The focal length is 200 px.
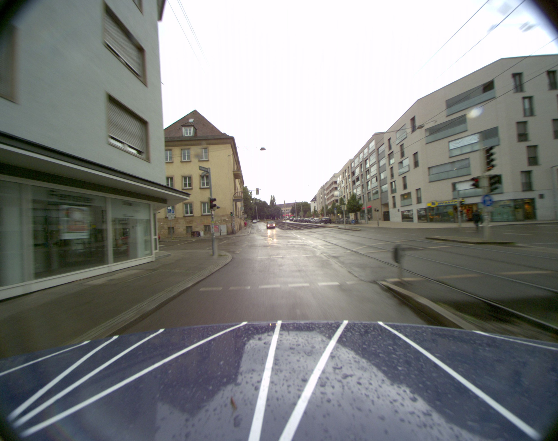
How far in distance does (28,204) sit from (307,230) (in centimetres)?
2156

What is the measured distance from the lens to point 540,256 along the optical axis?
18.9 feet

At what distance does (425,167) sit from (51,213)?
3775cm

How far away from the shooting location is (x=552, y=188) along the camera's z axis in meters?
22.2

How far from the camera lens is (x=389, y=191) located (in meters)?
40.2

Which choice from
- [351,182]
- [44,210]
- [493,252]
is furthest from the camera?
[351,182]

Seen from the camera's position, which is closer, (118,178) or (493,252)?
(118,178)

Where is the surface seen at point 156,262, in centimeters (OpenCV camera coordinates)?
(-513, 166, 815)

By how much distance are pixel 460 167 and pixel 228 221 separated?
32.0 metres

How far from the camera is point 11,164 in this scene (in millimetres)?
3600

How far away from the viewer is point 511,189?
74.1ft

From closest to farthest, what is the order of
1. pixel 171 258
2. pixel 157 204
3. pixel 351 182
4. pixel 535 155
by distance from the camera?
1. pixel 157 204
2. pixel 171 258
3. pixel 535 155
4. pixel 351 182

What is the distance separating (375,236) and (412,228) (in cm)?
658

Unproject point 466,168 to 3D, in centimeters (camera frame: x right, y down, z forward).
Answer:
(2433, -706, 2553)

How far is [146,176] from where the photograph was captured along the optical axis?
7.93 meters

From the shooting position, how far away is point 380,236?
1318 cm

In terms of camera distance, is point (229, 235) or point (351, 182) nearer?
point (229, 235)

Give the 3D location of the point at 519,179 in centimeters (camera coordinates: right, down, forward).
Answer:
(2745, -491, 2245)

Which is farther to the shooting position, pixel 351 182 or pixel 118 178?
pixel 351 182

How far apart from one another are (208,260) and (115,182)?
14.3ft

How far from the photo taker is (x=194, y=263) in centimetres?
799

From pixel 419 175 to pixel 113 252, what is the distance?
123 feet

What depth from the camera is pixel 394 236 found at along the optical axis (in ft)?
41.2
